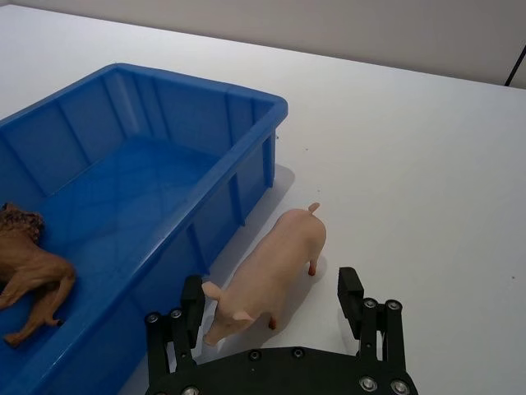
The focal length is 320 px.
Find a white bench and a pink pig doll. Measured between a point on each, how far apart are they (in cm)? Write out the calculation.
White bench: at (411, 164), depth: about 29.6 cm
Pink pig doll: at (283, 251), depth: about 17.8 cm
Offset across the image: about 13.9 cm
Depth offset = 29.6 - 17.8 = 11.8 cm
Straight-line distance = sqrt(offset across the image^2 + depth offset^2) = sqrt(13.9^2 + 11.8^2) = 18.2 cm
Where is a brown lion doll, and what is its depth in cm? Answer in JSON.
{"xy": [29, 263], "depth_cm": 19.5}
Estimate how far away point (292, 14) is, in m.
0.46
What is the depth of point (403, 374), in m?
0.10
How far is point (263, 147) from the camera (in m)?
0.24
